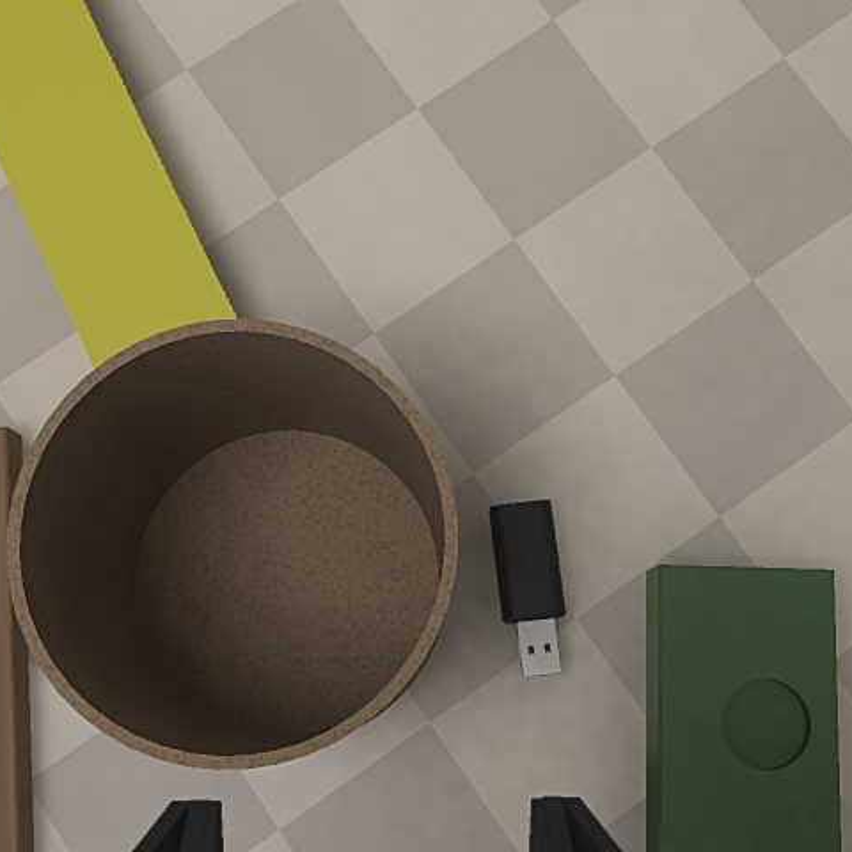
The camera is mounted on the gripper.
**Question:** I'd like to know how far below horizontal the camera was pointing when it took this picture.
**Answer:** 79°

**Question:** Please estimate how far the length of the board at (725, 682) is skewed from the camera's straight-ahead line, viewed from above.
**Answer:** 2°

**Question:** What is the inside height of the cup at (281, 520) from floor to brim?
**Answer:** 0.087 m

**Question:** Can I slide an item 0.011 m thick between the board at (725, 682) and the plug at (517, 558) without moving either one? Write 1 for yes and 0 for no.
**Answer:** 1

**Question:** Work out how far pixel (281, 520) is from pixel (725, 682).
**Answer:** 0.101 m

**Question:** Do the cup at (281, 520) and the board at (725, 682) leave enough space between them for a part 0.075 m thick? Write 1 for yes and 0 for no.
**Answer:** 0

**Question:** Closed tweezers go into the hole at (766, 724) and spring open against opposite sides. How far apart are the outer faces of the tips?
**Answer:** 0.018 m

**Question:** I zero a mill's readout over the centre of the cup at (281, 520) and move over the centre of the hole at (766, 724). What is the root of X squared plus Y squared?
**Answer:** 0.105 m

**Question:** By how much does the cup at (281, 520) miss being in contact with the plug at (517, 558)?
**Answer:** 0.010 m

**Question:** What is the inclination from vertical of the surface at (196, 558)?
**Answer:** 90°

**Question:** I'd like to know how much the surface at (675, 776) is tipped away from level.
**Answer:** 0°

